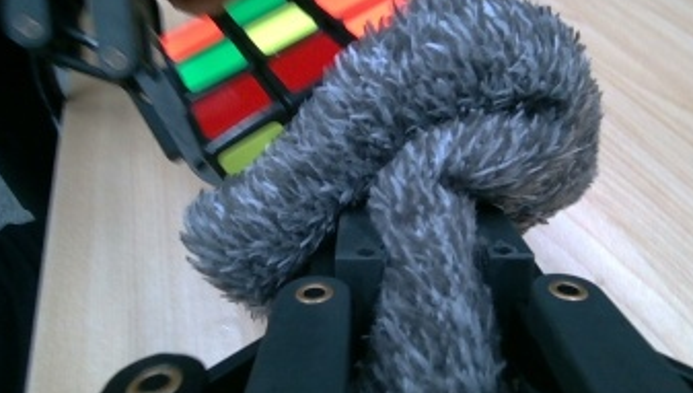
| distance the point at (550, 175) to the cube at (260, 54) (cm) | 7.6 |
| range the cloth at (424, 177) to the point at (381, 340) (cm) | 3.0 |
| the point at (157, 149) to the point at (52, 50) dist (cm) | 14.3 |
